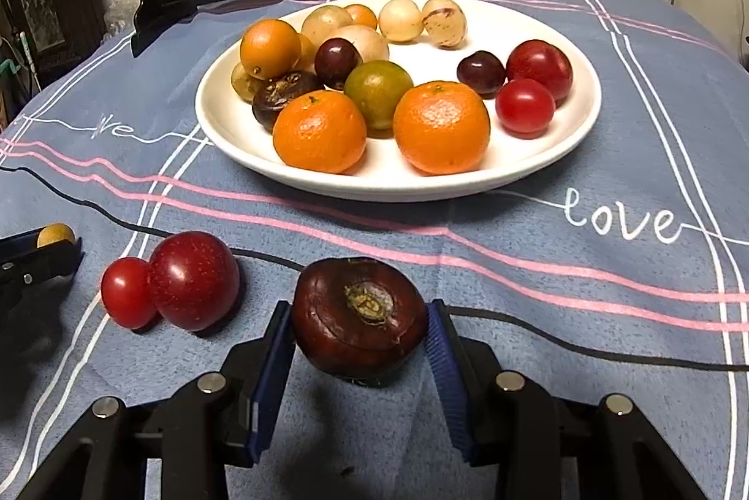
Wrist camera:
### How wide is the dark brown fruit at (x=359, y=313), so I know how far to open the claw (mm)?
Best guess: 41 millimeters.

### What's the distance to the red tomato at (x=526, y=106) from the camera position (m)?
It's about 0.178 meters away.

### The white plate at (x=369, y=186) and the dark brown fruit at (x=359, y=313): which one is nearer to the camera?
Pretty sure it's the dark brown fruit.

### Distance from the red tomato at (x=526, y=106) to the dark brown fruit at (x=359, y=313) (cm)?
Roughly 14.0 centimeters.

